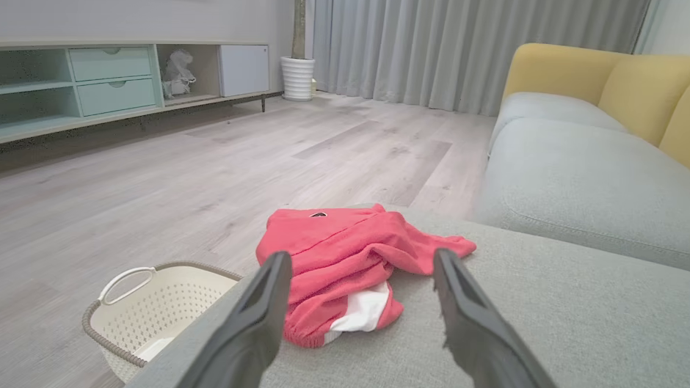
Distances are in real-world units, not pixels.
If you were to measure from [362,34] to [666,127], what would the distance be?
3.122 meters

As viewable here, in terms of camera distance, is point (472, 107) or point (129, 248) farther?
point (472, 107)

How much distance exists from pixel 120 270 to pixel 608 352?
1.078m

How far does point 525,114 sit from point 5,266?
2008mm

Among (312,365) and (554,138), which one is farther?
(554,138)

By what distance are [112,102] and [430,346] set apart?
205.4 cm

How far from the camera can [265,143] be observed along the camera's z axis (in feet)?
7.040

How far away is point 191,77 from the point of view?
2.475m

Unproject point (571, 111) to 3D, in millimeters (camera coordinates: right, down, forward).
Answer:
(1217, -448, 1907)

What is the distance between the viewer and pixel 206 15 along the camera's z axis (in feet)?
8.882

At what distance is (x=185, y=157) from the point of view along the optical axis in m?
1.833

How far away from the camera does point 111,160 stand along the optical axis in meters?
1.739

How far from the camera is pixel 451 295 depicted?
8.5 cm

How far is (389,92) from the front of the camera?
4.021m

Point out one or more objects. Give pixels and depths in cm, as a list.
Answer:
- basket (147, 310): 73.2 cm
- garment (345, 266): 30.3 cm
- low TV cabinet (73, 89): 165.5 cm

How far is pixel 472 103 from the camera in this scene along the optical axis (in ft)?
12.214

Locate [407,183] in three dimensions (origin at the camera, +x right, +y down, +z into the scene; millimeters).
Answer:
(300, -48, 1718)

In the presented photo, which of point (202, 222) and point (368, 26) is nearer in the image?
point (202, 222)
